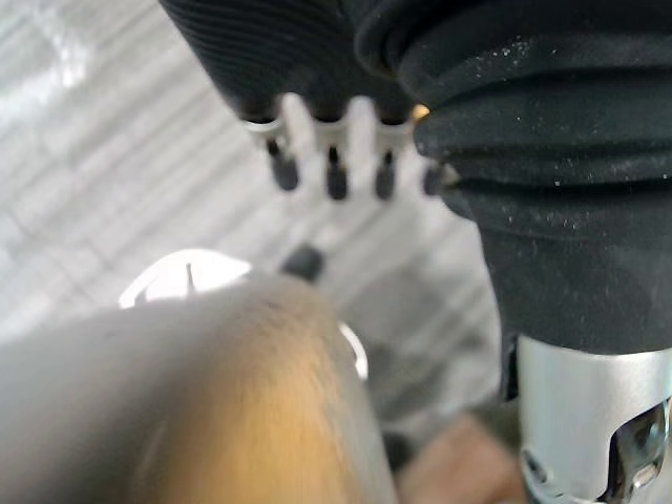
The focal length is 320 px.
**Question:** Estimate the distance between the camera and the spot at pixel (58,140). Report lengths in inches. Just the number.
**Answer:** 21.0

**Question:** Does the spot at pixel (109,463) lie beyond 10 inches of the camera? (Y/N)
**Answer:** N

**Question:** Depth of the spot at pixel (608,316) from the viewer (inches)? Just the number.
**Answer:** 2.5

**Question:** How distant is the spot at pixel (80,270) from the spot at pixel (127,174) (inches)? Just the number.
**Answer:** 7.0

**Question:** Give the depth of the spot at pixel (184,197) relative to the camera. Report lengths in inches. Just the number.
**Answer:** 21.5

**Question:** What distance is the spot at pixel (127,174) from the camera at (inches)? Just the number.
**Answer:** 21.2

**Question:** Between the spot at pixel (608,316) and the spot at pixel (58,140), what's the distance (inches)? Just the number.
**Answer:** 29.6

